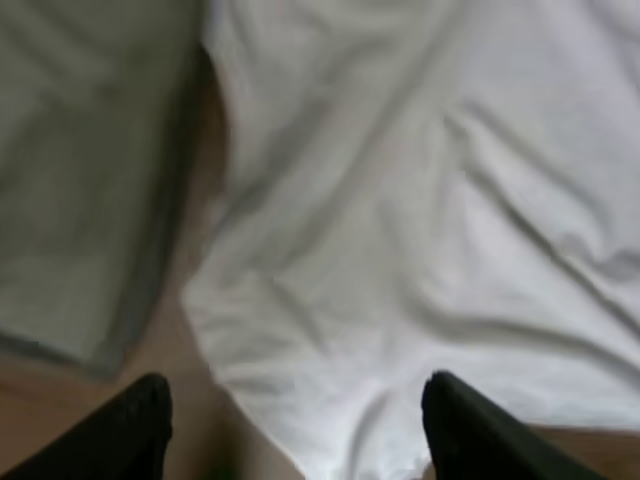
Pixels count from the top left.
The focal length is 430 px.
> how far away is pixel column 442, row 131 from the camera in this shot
around 282 mm
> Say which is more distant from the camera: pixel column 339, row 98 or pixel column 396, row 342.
pixel column 396, row 342
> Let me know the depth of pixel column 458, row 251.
around 313 mm
